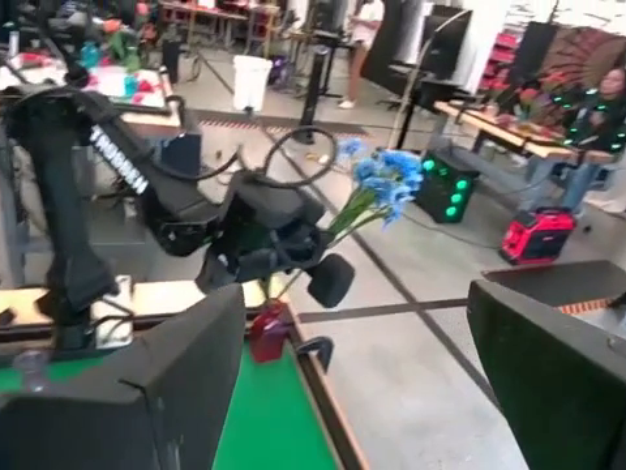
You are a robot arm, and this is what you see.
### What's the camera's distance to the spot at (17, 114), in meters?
0.506 m

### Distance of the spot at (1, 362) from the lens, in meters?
0.624 m

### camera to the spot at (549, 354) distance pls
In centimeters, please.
7.5 cm

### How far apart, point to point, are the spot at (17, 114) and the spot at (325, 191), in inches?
122.2 in

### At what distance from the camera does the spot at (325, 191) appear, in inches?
140.5 in

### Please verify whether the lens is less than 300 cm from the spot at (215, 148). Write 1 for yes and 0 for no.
0

